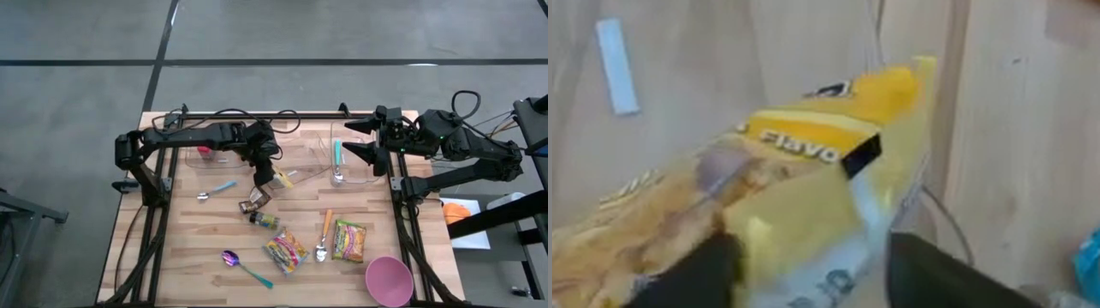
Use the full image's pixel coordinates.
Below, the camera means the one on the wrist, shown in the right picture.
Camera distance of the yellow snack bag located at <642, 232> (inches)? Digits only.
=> 4.9
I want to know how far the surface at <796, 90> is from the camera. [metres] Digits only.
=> 0.269
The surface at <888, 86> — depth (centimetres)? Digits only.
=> 14.4
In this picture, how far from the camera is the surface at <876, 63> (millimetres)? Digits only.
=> 286
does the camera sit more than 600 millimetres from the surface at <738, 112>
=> No.
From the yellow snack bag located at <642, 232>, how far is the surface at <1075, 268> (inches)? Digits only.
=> 9.1
